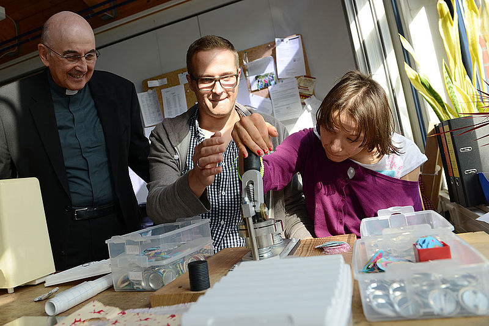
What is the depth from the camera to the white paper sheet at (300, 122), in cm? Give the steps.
Edges: (307, 109), (290, 132)
Actual size across the line of sight ≈ 24.2 cm
Size in pixels = √((307 − 290)² + (132 − 109)²) = 29 px
Focal length ≈ 380 px
Depth = focal length × actual size ÷ size in pixels = 380 × 24.2 ÷ 29 = 317.1 cm
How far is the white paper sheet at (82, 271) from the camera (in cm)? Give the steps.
Edges: (45, 279), (110, 265)
Actual size across the line of sight ≈ 21.4 cm
Size in pixels = √((110 − 45)² + (279 − 265)²) = 66 px
Depth = focal length × actual size ÷ size in pixels = 380 × 21.4 ÷ 66 = 123.2 cm
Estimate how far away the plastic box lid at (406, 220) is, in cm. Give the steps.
Edges: (359, 232), (452, 225)
Actual size across the line of sight ≈ 25.1 cm
Size in pixels = √((452 − 359)² + (232 − 225)²) = 93 px
Depth = focal length × actual size ÷ size in pixels = 380 × 25.1 ÷ 93 = 102.6 cm
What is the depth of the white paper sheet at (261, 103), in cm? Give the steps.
Edges: (250, 93), (272, 114)
Actual size across the line of sight ≈ 26.5 cm
Size in pixels = √((272 − 250)² + (114 − 93)²) = 30 px
Depth = focal length × actual size ÷ size in pixels = 380 × 26.5 ÷ 30 = 335.7 cm
